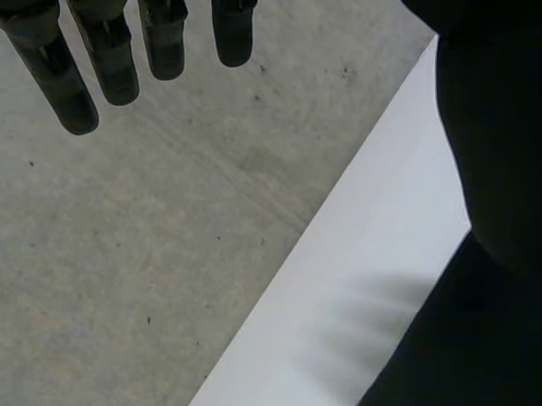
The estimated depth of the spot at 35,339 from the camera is 46.5 centimetres.
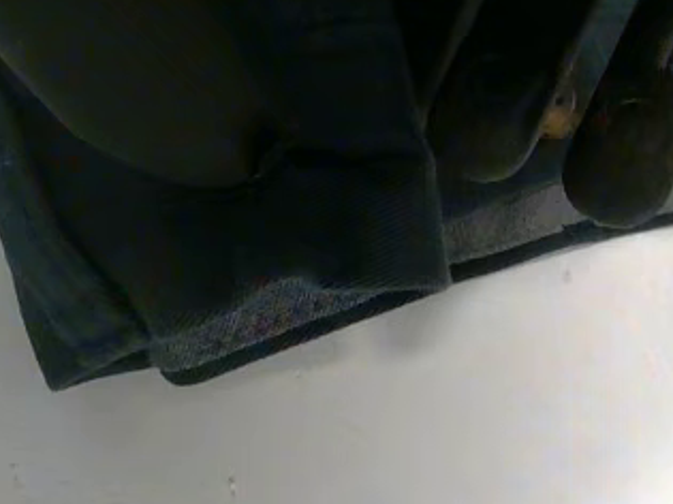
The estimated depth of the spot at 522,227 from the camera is 17.4 centimetres.
